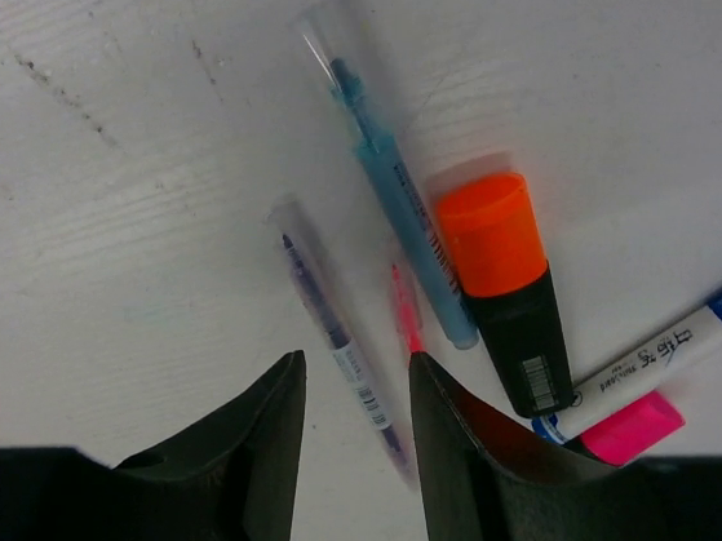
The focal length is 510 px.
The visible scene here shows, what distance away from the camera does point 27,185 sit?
14.5 cm

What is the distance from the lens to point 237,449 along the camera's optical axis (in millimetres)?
80

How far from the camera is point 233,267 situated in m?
0.17

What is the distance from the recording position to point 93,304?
171 mm

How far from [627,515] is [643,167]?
0.467 feet

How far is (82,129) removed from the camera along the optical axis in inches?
5.39

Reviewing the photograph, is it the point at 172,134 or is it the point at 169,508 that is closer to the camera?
the point at 169,508

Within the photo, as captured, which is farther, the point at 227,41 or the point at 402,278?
the point at 402,278

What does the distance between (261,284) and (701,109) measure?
14.2 centimetres

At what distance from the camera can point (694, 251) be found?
17.1cm

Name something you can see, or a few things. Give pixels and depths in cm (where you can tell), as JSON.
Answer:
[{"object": "blue pen", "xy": [389, 187], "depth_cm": 14.6}, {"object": "pink cap", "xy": [630, 426], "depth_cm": 20.3}, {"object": "clear cap", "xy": [328, 41]}, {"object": "orange cap", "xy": [492, 235], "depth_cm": 14.7}, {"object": "white pen", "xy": [667, 354], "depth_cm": 18.6}, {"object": "thin purple pen", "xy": [324, 307], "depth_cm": 17.6}]

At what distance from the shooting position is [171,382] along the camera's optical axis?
7.64 inches

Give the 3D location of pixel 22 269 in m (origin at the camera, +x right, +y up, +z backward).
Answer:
(-0.109, 0.000, -0.161)

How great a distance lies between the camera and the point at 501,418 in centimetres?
9.7

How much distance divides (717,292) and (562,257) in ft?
0.20

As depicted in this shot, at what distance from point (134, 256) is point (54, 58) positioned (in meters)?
0.06

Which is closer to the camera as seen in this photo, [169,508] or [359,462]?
[169,508]

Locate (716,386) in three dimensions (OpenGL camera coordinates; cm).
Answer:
(14.9, -4.9, -21.2)
